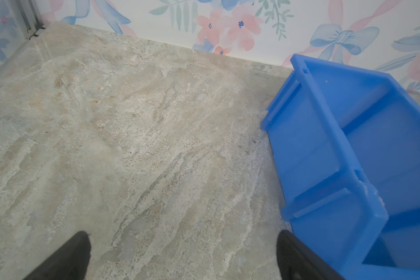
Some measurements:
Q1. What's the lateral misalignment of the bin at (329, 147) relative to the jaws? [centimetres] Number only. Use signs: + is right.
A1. 14.6

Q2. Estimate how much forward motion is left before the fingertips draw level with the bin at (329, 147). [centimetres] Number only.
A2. 9.9

